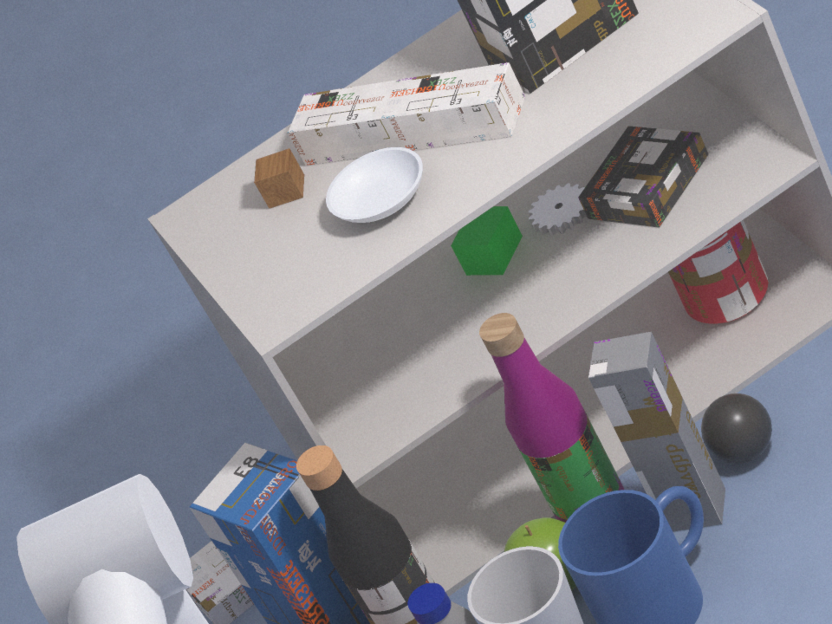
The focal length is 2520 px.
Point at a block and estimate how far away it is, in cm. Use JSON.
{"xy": [487, 243], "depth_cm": 205.7}
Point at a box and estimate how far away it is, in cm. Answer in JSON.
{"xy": [275, 540], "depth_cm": 193.0}
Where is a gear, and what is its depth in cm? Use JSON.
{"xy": [557, 210], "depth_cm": 209.6}
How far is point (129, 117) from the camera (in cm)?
279.6
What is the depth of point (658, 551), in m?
1.883
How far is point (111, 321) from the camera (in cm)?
252.8
